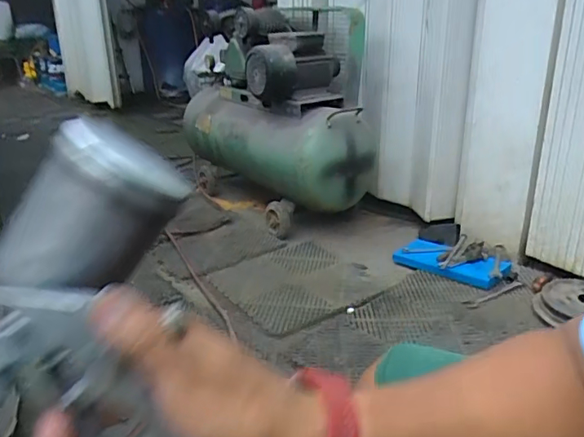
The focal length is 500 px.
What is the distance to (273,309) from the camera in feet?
4.36

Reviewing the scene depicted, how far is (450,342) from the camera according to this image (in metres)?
1.19

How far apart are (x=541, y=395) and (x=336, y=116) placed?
4.124 feet

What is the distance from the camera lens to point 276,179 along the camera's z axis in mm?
1706

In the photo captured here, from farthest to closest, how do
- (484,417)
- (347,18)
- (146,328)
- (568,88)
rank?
(347,18)
(568,88)
(484,417)
(146,328)

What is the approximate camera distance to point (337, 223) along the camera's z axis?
71.01 inches

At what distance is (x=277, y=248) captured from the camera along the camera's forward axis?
167.6 cm

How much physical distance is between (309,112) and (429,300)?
0.67 meters

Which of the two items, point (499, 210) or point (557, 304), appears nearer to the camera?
point (557, 304)

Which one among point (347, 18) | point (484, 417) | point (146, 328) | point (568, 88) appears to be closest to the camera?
point (146, 328)

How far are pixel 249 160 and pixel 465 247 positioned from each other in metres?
0.77

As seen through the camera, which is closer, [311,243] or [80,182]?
[80,182]

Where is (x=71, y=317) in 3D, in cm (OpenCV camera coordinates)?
(-11.0, 4.9, 25.0)

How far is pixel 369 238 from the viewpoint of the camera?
5.808 ft

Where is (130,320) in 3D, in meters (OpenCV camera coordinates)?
(-0.081, 0.051, 0.251)

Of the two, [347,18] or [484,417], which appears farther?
[347,18]

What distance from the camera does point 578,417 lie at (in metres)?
0.32

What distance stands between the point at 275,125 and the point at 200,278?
546mm

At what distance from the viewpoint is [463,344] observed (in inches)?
46.29

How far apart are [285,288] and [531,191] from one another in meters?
0.73

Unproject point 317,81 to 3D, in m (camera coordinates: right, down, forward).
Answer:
(0.086, -0.458, 1.681)

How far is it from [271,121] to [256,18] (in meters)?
0.39

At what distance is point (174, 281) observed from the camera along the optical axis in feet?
4.84
